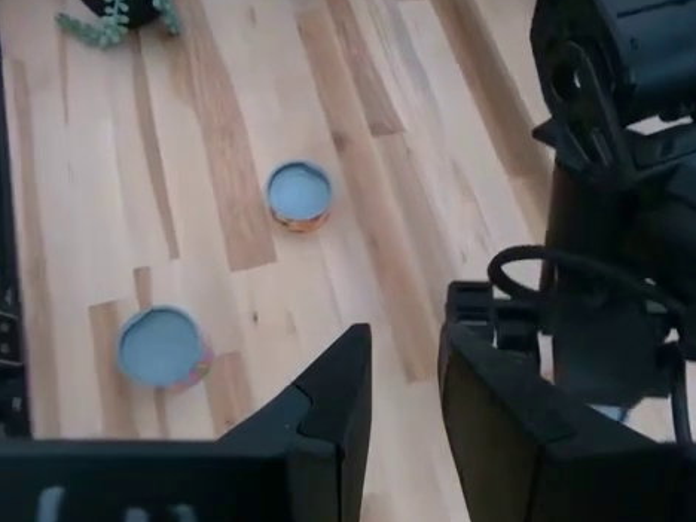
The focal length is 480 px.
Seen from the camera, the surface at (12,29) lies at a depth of 54.9cm.
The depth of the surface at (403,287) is 47.9cm.
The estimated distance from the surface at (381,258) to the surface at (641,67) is 31.0cm.
